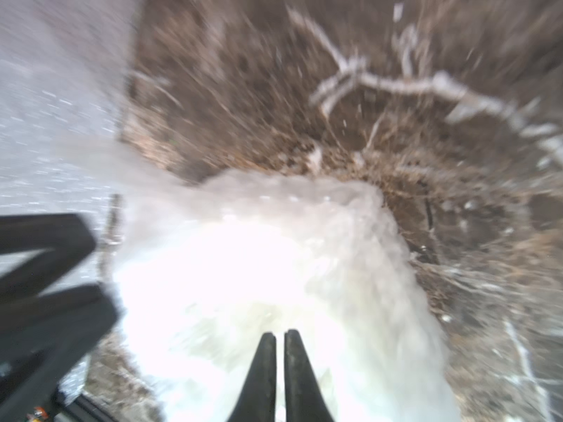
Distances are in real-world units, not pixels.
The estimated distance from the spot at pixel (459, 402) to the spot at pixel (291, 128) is 187 millimetres.
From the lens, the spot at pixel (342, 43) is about 125 millimetres away.
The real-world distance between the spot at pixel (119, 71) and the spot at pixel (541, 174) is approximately 259 millimetres.
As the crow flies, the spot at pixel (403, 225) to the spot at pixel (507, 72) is 79 millimetres.
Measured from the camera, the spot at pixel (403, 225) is 135 millimetres away.
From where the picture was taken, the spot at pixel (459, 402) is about 146 millimetres away.
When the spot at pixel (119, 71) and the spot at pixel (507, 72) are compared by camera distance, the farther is the spot at pixel (119, 71).
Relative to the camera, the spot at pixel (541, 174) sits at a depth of 111 millimetres.
